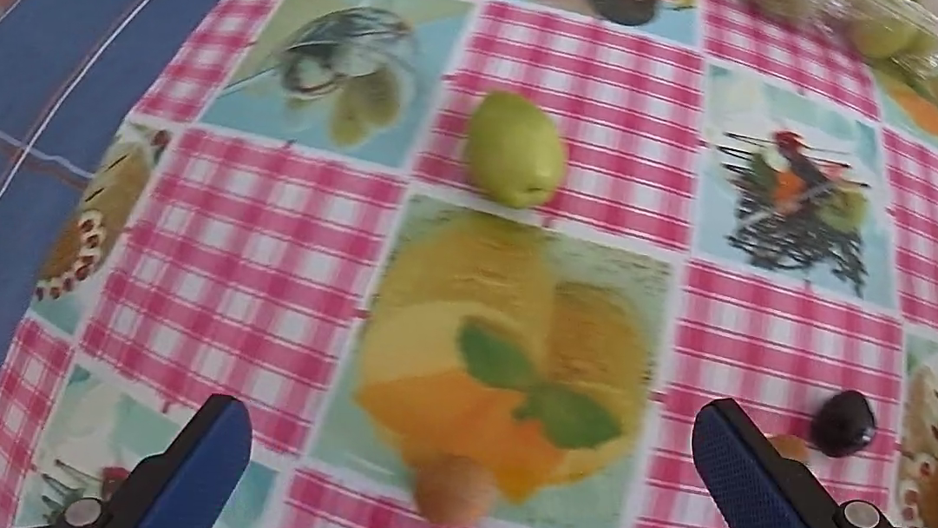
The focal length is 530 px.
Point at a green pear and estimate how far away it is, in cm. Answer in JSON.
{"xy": [515, 150], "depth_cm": 19.7}
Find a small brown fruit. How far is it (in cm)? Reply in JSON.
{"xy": [455, 491], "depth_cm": 15.5}
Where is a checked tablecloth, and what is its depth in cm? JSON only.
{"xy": [546, 83], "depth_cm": 25.5}
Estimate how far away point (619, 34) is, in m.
0.269
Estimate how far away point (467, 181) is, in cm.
23.0
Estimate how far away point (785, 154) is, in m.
0.237
